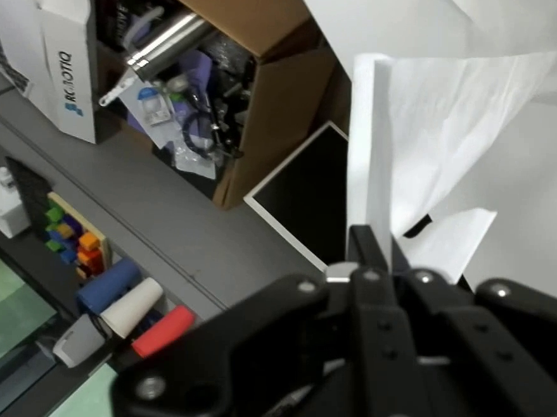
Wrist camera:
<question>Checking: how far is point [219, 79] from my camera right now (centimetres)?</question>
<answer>Approximately 116.9 cm.</answer>
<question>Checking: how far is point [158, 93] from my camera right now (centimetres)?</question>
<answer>Approximately 123.5 cm.</answer>
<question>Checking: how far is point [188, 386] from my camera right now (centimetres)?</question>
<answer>Approximately 8.7 cm.</answer>
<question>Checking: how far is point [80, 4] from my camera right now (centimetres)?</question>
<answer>Approximately 105.7 cm.</answer>
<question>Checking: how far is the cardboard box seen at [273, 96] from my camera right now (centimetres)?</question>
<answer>Approximately 108.8 cm.</answer>
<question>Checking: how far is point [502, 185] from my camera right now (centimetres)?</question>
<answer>Approximately 52.4 cm.</answer>
